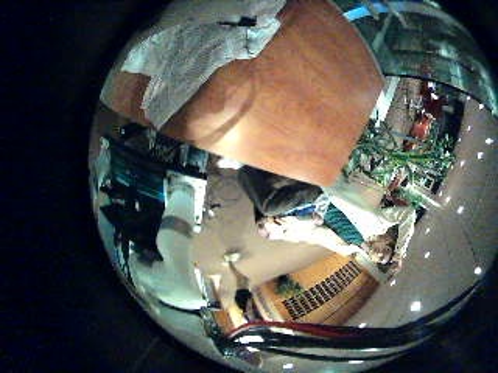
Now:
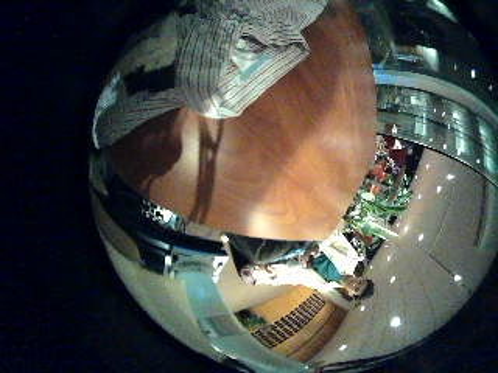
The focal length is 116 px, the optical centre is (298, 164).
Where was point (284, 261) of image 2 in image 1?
[294, 214]
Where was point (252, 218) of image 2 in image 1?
[195, 130]
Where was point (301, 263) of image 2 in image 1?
[314, 219]
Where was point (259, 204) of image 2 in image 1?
[196, 119]
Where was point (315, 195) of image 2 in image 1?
[257, 115]
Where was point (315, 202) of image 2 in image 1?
[263, 124]
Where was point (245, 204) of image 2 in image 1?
[187, 119]
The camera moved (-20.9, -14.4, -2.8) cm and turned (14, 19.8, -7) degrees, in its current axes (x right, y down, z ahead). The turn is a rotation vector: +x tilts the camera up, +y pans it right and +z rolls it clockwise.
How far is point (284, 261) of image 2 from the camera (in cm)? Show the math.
In image 1: (294, 214)
Lens distortion: too large to triangulate
Depth by eye ≈ 59.3 cm
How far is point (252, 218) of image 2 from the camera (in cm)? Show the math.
In image 1: (195, 130)
Lens distortion: too large to triangulate
Depth by eye ≈ 15.4 cm
